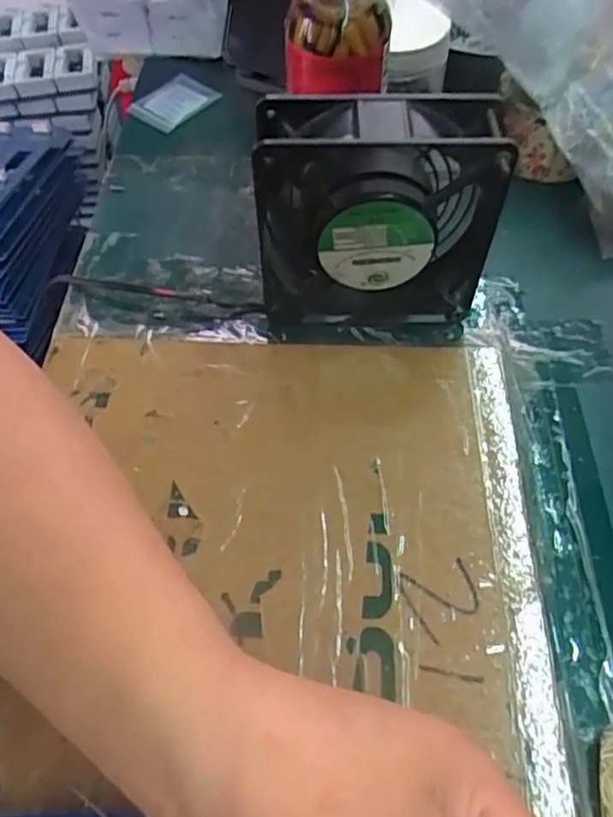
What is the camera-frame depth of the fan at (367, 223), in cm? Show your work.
Edges: (252, 162), (516, 162)
Real span across the line of sight ≈ 14.0 cm
Apparent span = 516 - 252 = 264 px
Focal length ≈ 630 px
Depth = focal length × real span / apparent span = 630 × 14.0 / 264 = 33.4 cm
